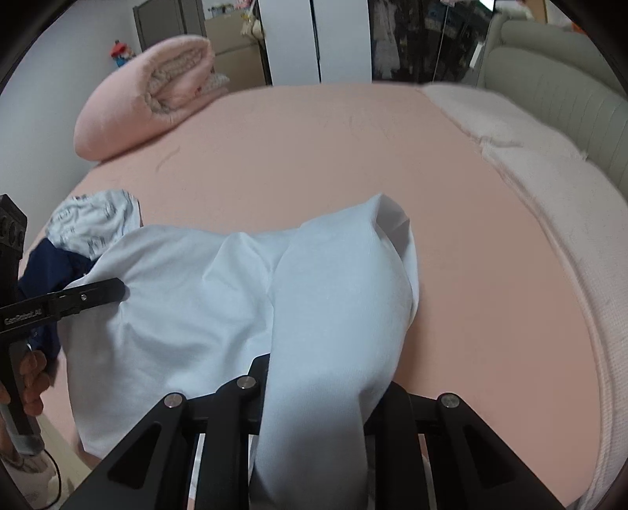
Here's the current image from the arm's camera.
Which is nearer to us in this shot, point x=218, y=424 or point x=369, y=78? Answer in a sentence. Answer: Point x=218, y=424 is nearer the lens.
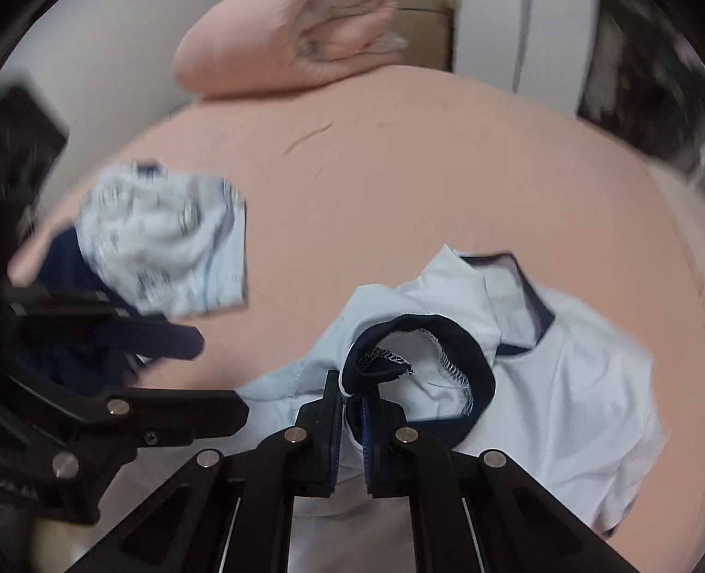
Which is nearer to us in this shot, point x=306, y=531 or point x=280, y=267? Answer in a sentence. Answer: Point x=306, y=531 is nearer the lens.
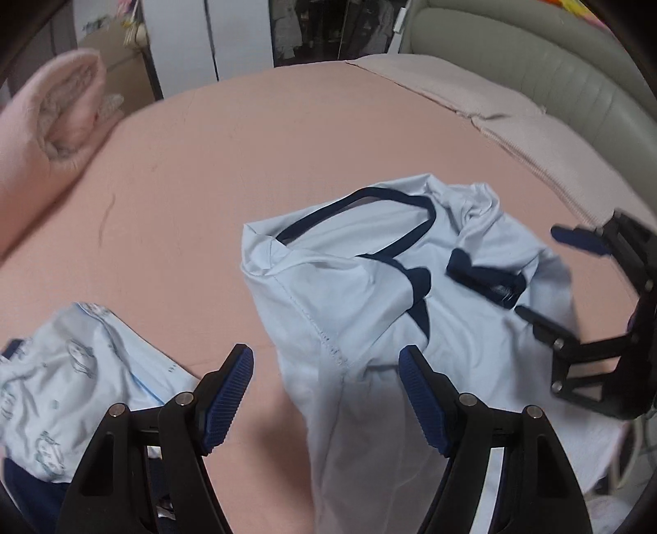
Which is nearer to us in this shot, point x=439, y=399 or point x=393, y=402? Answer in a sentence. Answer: Point x=439, y=399 is nearer the lens.
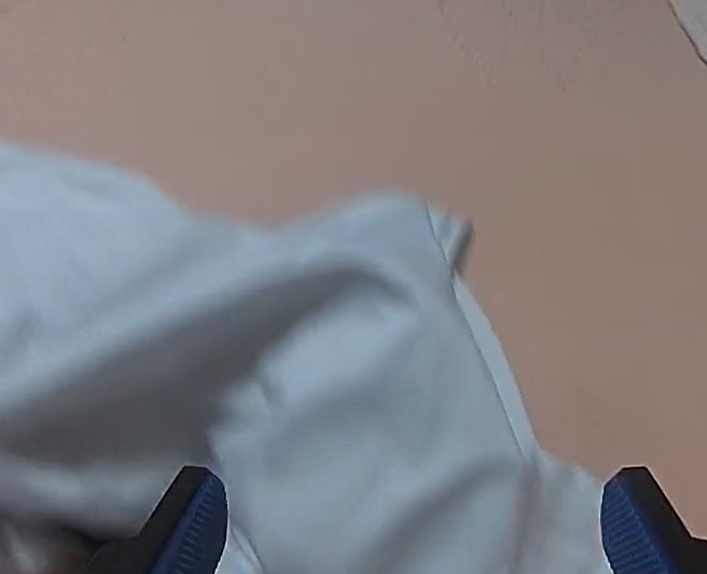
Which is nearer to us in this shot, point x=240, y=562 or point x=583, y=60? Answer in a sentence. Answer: Point x=240, y=562 is nearer the lens.
